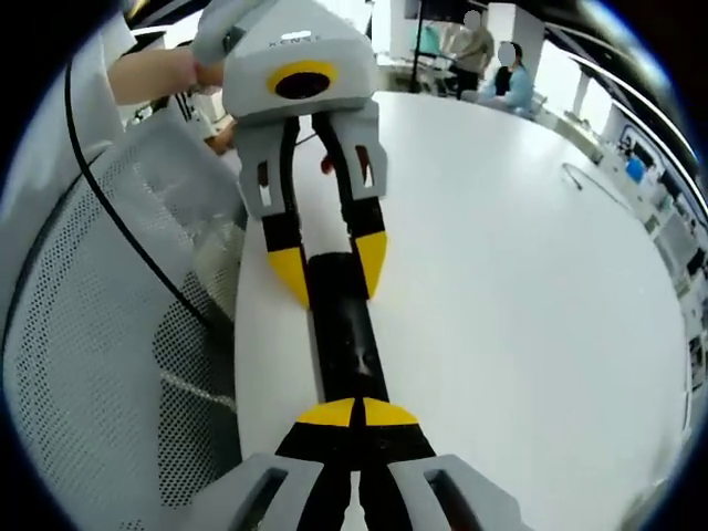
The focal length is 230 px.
> need distance the surface at column 277, row 430 to the surface at column 353, row 100
Report lengths in millimeters.
201 mm
> How much more distant from the viewpoint is the surface at column 397, row 105 than the surface at column 353, row 100, in millimeters?
335 mm
> Find the difference in distance from the camera, the surface at column 465, row 170 versus the surface at column 372, row 138. Report lengths in millimeters.
151 mm
> please estimate depth for the surface at column 257, row 165
Report lengths in millimeters.
117 mm
> camera to the surface at column 211, row 170 longer than camera to the surface at column 277, row 430? Write 1 for yes and 0 for no.
1
> Not the pixel distance, the real one: how far is the surface at column 211, row 170 from the surface at column 397, row 105, in millimeters?
459 mm
